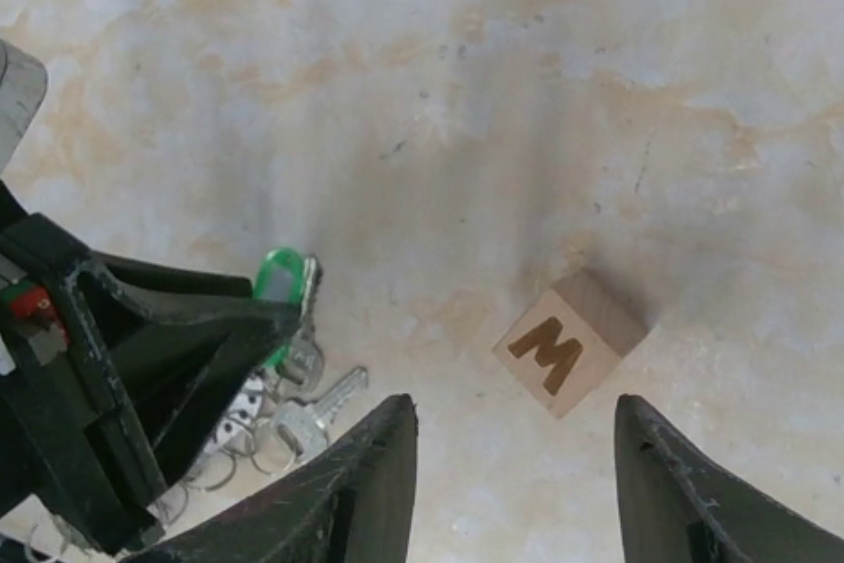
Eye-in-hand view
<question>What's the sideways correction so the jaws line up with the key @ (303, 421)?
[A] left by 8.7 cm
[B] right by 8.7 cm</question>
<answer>[A]</answer>
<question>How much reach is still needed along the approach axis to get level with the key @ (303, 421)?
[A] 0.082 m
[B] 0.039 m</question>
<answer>[A]</answer>
